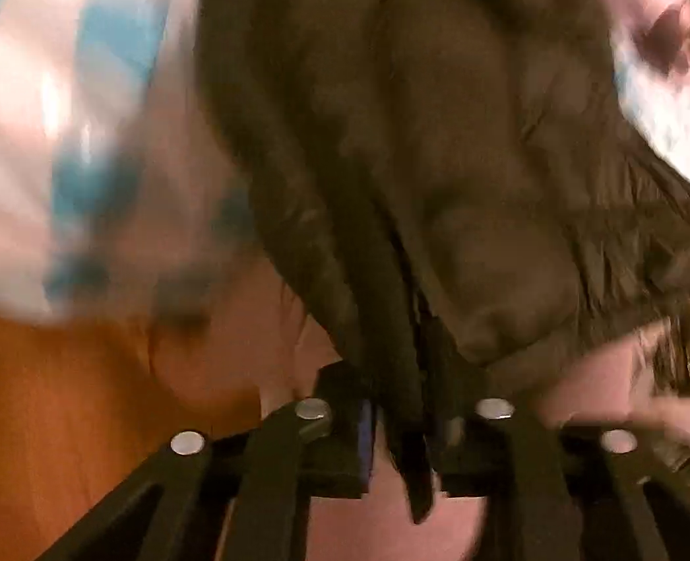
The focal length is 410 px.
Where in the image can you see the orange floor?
(37,425)

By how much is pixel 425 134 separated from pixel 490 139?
1.61 inches

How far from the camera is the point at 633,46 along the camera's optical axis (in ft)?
1.99

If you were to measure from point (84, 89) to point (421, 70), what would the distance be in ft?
0.62

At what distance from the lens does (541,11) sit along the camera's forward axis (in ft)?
0.71

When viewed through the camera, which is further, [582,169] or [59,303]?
[59,303]

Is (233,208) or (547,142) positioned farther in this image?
(233,208)

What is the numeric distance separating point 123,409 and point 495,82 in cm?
59.5

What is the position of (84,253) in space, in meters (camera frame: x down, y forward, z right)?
(-0.013, 0.250, -0.190)

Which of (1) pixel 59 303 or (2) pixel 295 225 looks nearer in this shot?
(2) pixel 295 225

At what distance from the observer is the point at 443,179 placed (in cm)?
18.8

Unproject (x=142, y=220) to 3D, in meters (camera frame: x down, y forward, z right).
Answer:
(-0.036, 0.248, -0.138)

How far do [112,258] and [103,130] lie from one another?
0.11m

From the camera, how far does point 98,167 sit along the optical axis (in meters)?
0.20

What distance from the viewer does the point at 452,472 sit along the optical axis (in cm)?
7.1

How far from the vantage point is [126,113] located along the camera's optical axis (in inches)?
7.69

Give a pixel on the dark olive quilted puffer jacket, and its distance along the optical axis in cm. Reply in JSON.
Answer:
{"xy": [440, 113], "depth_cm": 19.1}

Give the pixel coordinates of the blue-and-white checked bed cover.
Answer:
[24,61]

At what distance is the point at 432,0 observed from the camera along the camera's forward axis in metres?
0.20

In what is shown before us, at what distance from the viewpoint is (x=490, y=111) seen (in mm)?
202
